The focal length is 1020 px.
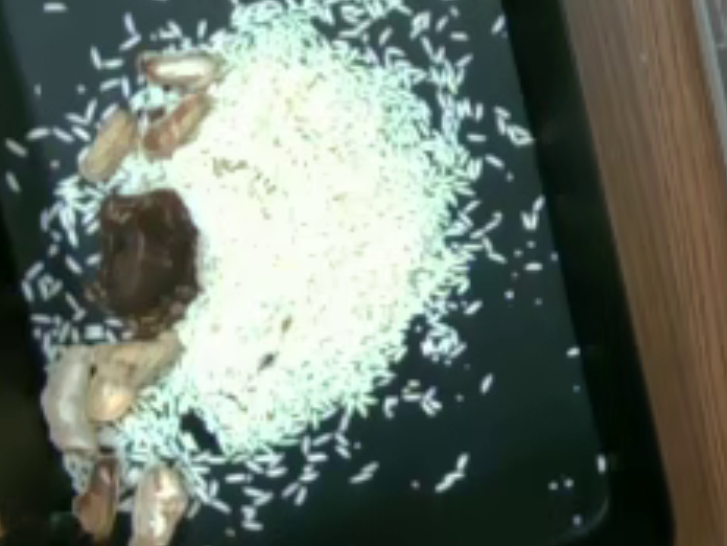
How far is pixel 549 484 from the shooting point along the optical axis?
1.167 ft

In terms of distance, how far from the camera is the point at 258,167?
0.340 m

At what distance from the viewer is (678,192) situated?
0.351 metres

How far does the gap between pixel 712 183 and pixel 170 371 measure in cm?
19.3

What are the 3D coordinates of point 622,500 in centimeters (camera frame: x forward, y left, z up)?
(35.5, -9.1, -8.1)

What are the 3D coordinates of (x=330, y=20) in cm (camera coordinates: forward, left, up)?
(33.8, 1.0, 8.2)

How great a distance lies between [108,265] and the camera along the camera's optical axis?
1.104 feet

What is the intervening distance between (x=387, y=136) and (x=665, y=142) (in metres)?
0.098

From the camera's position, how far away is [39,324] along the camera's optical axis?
13.53 inches

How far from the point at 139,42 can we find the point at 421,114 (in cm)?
9.0

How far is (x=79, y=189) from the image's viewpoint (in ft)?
1.114

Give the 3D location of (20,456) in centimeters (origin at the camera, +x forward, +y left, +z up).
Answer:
(33.8, 9.9, -5.4)

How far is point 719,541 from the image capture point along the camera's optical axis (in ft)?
1.185

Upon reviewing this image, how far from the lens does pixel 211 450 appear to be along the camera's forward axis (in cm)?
34.8

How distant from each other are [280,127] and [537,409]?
128mm

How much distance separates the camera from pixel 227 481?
0.350 meters

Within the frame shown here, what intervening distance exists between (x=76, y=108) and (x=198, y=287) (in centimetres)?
6.6

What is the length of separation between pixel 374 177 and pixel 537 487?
0.121m
